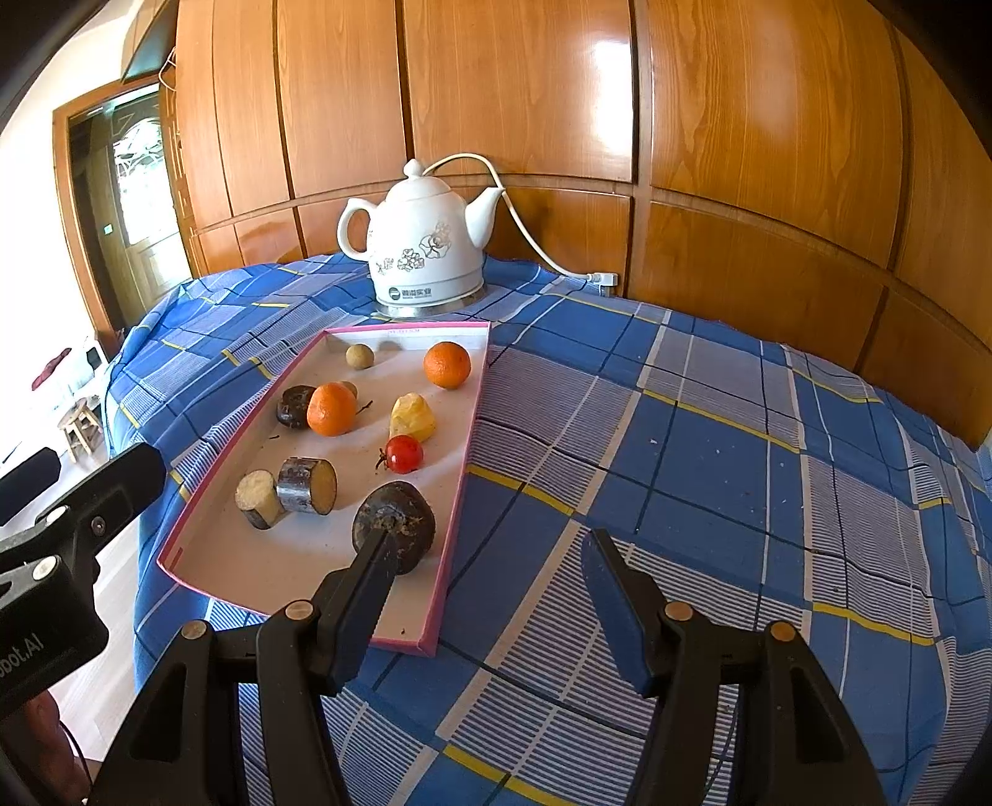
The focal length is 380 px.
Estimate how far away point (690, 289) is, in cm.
45.5
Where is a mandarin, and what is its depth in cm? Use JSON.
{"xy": [332, 404], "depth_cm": 27.0}
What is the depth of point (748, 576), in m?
0.19
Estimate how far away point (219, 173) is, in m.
0.75
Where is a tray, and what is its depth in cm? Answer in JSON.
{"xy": [211, 552], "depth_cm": 20.6}
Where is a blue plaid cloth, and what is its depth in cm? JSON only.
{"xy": [745, 471], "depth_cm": 25.2}
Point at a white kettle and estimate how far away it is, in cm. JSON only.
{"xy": [425, 256], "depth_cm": 40.8}
